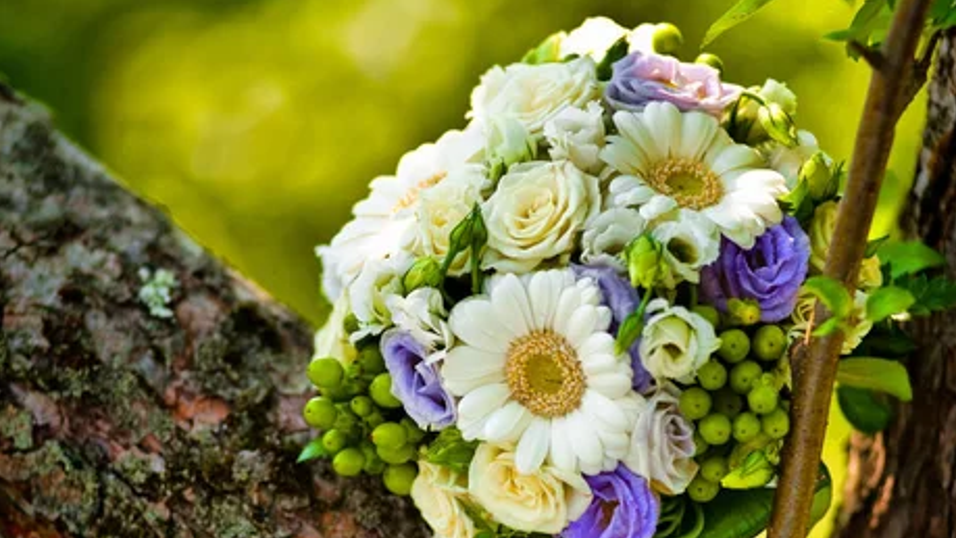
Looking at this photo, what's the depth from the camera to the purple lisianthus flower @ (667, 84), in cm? Around 83.6 cm
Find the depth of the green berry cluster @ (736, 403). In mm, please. Around 789 mm
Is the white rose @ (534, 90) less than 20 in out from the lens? No
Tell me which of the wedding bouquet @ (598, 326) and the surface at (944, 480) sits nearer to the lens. The wedding bouquet @ (598, 326)
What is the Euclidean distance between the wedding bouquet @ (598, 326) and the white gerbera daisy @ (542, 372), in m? Around 0.035 m
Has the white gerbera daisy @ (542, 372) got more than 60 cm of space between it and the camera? Yes
